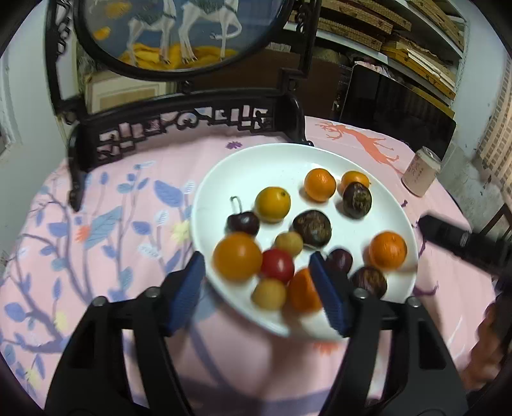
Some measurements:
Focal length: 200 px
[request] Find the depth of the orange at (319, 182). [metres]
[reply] 0.219 metres.
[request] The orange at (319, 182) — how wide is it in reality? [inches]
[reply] 1.5 inches.
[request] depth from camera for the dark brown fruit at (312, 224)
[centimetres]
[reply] 18.2 centimetres.
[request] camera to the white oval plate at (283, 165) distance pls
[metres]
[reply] 0.270 metres.
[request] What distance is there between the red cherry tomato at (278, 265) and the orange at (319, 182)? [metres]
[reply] 0.117 metres.
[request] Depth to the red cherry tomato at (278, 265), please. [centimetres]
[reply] 14.4 centimetres.
